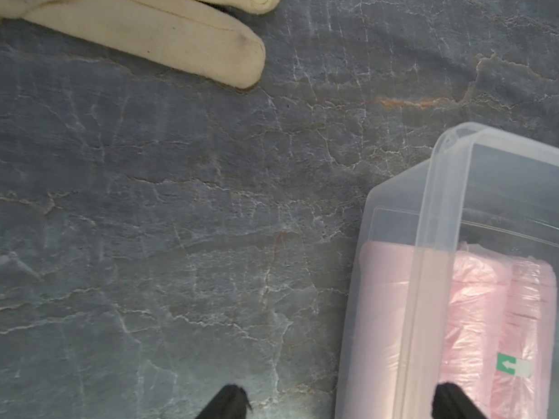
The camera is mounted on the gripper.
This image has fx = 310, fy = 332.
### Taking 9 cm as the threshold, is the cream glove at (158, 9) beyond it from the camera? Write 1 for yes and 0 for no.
1

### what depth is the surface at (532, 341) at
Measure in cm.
15.3 cm.

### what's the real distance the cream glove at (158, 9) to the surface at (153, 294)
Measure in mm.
136 mm.

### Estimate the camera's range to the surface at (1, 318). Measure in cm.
15.9 cm.

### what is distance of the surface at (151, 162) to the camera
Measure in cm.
17.5 cm.

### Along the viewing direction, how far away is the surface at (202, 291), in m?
0.175 m.

